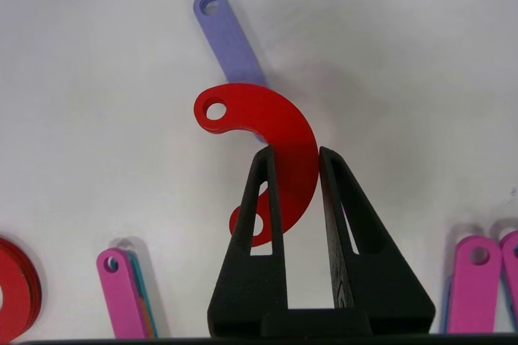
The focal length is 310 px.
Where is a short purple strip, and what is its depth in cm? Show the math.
Location: (228, 42)
Edges: (212, 51), (245, 35)
Size in pixels = √((245 − 212)² + (51 − 35)²) = 37 px
True size ≈ 1.9 cm
Depth = focal length × true size ÷ size in pixels = 310 × 1.9 ÷ 37 = 15.9 cm
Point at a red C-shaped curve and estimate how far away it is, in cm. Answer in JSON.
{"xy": [279, 144], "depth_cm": 13.0}
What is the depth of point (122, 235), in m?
0.19
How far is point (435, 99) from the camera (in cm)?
15.5
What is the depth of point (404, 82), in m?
0.16
